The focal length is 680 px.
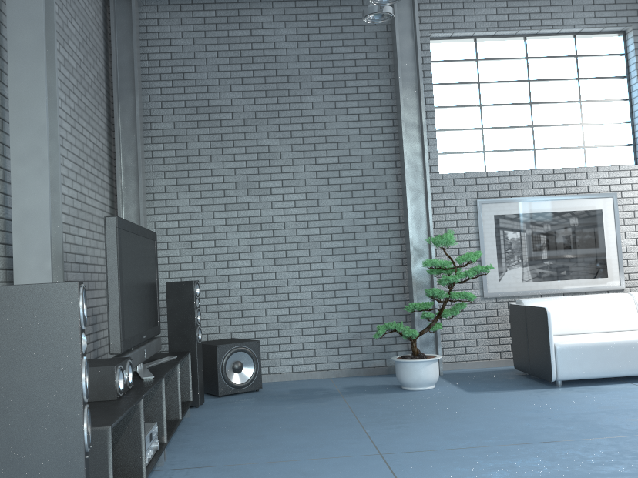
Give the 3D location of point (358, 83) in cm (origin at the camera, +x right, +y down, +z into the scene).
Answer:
(41, -161, 706)

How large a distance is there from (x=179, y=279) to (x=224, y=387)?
130cm

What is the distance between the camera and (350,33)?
7087 mm

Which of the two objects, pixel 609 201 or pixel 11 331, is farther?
pixel 609 201

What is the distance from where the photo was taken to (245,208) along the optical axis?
6.89m

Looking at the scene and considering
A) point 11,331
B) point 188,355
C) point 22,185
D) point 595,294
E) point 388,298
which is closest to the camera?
point 11,331

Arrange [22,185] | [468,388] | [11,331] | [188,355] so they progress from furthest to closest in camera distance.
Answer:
[468,388] > [188,355] > [22,185] > [11,331]

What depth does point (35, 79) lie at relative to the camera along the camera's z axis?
3730 mm

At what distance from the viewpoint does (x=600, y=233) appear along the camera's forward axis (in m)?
7.15

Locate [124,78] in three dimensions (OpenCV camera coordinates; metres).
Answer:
(-1.91, -1.58, 6.66)

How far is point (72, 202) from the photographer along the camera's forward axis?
17.1ft

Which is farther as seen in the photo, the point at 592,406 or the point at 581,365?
the point at 581,365

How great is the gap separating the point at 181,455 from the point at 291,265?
3.04 m

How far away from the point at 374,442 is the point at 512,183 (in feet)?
12.7

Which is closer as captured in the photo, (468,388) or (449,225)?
(468,388)

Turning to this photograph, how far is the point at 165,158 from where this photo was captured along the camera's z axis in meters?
6.86

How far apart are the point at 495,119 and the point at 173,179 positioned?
346 centimetres

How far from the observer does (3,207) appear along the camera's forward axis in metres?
3.82

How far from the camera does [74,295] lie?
6.74 ft

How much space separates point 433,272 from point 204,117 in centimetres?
282

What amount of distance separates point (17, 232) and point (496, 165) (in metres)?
5.14

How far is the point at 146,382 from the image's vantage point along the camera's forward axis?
372 cm

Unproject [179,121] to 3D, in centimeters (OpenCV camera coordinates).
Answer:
(-142, -120, 690)
